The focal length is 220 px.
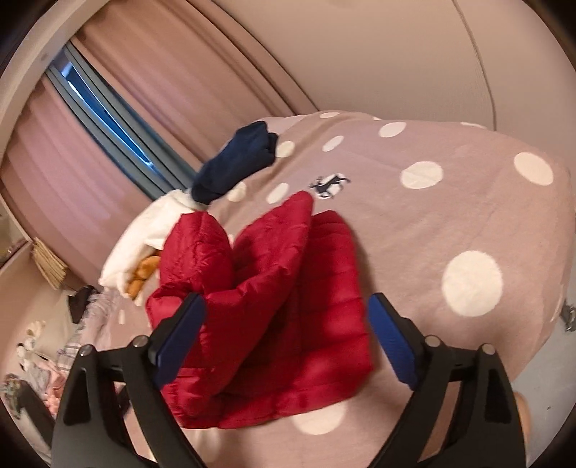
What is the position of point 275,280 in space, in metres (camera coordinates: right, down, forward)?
(-0.012, 0.039, 0.192)

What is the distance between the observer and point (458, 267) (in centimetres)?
17.9

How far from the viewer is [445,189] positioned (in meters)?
0.24

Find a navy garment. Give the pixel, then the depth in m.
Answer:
(238,162), 0.638 m

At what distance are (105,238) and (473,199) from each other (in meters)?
1.91

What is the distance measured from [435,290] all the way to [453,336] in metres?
0.05

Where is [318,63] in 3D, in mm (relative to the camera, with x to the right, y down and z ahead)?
(165, -943, 931)

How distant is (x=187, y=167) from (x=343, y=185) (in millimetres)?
1205

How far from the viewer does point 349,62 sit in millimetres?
771

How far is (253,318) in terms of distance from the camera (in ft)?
0.56

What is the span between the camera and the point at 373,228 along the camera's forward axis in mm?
290

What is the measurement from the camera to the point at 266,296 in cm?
18.1

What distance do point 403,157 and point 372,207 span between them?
120mm

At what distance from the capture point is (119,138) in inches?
39.23

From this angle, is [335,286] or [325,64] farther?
[325,64]

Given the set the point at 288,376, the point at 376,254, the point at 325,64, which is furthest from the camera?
the point at 325,64

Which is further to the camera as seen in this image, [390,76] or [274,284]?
[390,76]

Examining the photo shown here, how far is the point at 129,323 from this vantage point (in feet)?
2.28
